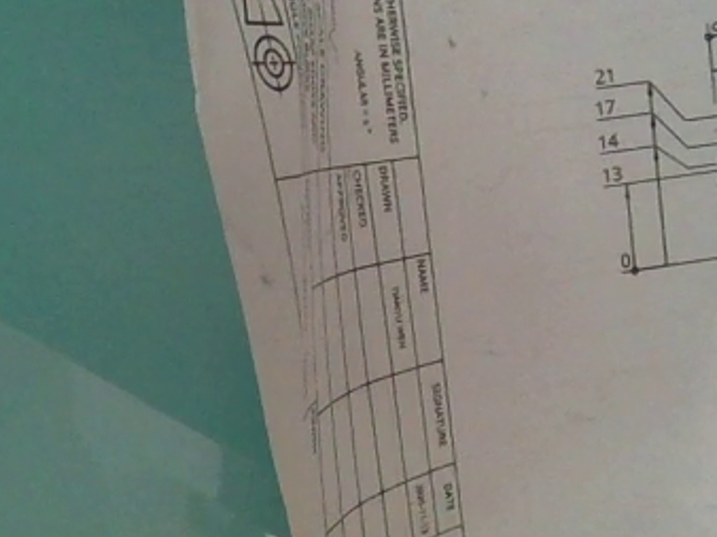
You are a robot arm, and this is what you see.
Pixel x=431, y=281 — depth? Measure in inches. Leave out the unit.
5.3
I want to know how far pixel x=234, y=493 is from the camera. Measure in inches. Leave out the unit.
5.9
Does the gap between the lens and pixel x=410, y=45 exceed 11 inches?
nope
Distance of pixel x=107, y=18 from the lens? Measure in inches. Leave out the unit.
5.7
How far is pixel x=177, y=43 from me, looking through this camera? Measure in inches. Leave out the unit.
5.7
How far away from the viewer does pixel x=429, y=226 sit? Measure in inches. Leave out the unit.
5.3
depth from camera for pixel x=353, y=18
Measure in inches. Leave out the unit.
5.2
